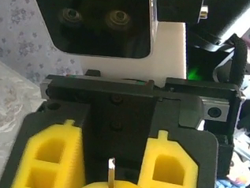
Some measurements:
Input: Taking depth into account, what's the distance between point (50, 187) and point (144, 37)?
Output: 67 mm
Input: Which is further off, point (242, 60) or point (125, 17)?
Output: point (242, 60)
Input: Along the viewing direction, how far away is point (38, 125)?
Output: 127 mm
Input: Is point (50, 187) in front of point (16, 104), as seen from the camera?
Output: yes
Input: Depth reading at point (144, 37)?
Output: 121 mm
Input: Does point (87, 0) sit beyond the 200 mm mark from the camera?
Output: no
